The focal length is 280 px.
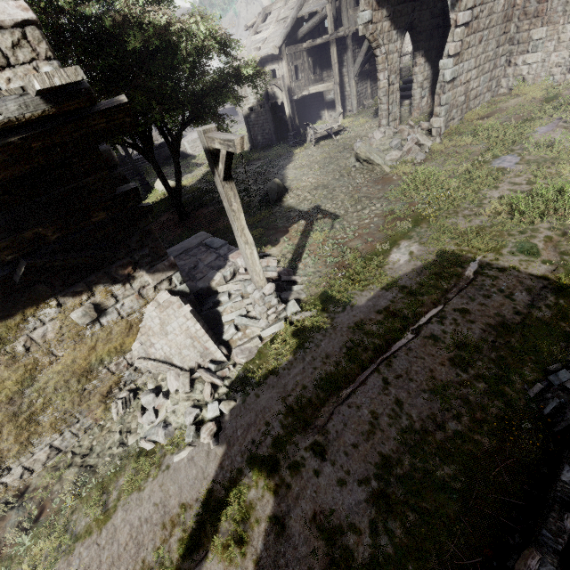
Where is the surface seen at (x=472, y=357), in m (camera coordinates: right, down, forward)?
(3.52, 1.36, 5.36)

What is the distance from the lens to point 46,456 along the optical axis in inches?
252

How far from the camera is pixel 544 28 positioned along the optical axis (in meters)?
12.2

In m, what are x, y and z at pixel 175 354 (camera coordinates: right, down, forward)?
(-2.68, 1.71, 6.96)

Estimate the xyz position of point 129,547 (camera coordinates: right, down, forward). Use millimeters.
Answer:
(-2554, 4310, 4684)

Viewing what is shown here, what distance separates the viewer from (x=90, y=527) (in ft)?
16.7

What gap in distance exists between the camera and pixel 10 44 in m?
4.16

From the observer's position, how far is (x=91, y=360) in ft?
20.9

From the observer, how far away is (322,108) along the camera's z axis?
25.1m

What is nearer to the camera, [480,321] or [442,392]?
[442,392]

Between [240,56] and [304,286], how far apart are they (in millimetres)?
22661

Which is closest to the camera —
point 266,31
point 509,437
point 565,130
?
point 509,437

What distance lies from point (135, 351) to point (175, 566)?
13.7ft

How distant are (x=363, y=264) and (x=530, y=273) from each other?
3749 mm

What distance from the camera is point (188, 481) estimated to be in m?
5.20

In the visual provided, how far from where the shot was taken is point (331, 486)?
4520mm

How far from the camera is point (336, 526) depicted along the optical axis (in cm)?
409

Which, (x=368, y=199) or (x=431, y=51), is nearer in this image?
(x=368, y=199)

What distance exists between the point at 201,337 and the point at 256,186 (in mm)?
11796

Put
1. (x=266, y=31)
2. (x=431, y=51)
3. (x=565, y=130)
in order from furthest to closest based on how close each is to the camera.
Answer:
1. (x=266, y=31)
2. (x=431, y=51)
3. (x=565, y=130)

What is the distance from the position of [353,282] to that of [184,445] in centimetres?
553

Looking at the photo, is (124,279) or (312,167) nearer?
(124,279)

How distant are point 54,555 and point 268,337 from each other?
17.9ft
